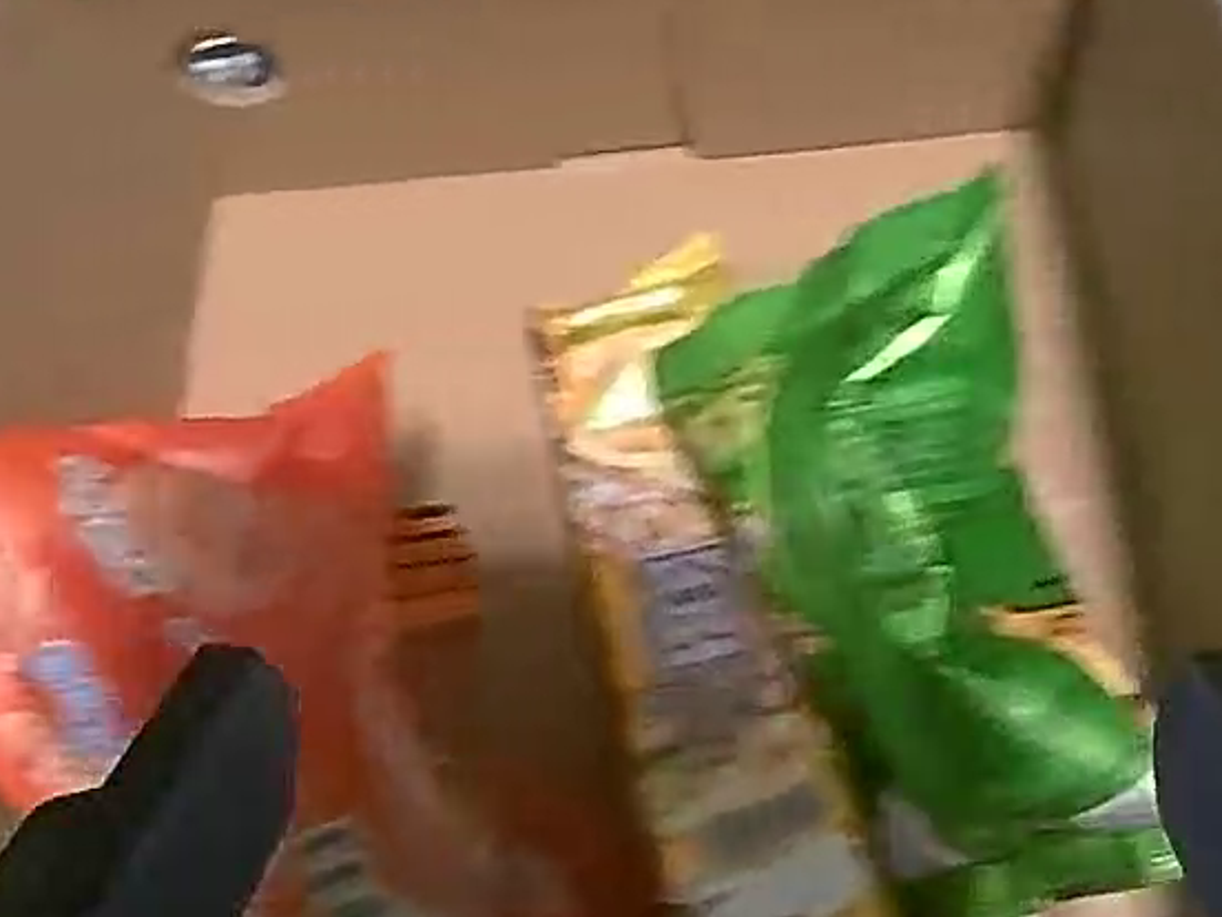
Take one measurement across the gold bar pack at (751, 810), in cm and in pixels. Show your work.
True size ≈ 3.7 cm
Opposite edges: (650, 840), (852, 781)
Size in the image = √((852 − 650)² + (840 − 781)²) = 210 px
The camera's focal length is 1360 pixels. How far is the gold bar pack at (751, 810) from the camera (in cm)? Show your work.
Distance from the camera = focal length × true size ÷ size in the image = 1360 × 3.7 ÷ 210 = 24.0 cm
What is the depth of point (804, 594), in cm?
21.5
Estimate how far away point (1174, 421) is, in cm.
24.7
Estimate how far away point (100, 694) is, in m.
0.16
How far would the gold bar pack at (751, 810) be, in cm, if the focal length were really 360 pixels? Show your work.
Distance from the camera = focal length × true size ÷ size in the image = 360 × 3.7 ÷ 210 = 6.3 cm
